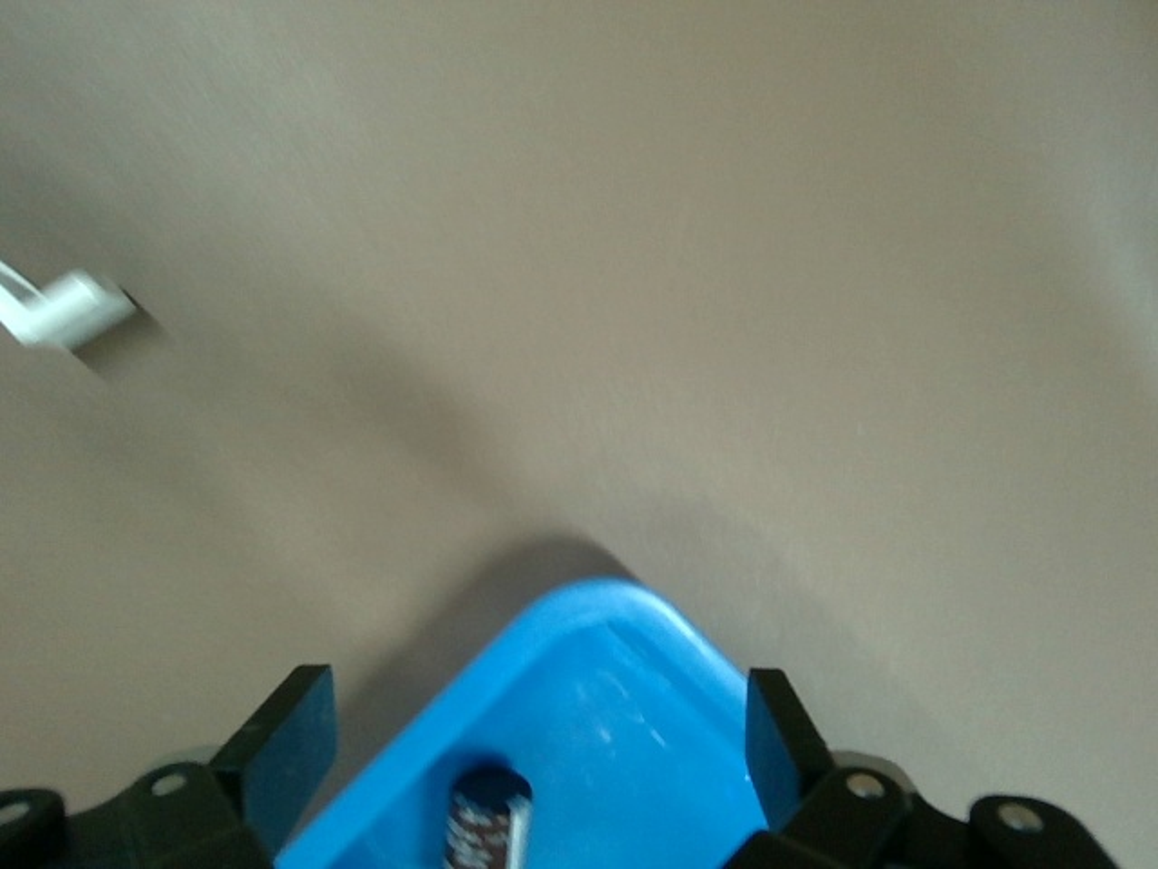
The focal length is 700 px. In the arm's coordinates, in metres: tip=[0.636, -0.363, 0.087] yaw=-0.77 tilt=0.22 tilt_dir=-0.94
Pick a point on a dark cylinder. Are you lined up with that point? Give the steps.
Dark cylinder: pixel (485, 819)
Going straight down, the gripper lands at: (501, 585)
Offset right in the image ≈ -0.012 m
Offset up in the image ≈ -0.066 m
Image right, in the arm's axes = (cos(yaw), sin(yaw)) = (cos(-0.77), sin(-0.77)) = (0.718, -0.696)
Image up, in the arm's axes = (-sin(yaw), cos(yaw)) = (0.696, 0.718)
Move = offset right × image right + offset up × image up = -0.012 × (0.718, -0.696) + (-0.066) × (0.696, 0.718) = (-0.055, -0.039) m
New position = tip + move = (0.636, -0.363) + (-0.055, -0.039) = (0.581, -0.402) m
Length of the move = √((-0.055)² + (-0.039)²) = 0.067 m
Lined up (within 0.02 m)? 0.067 ≥ 0.02, so no
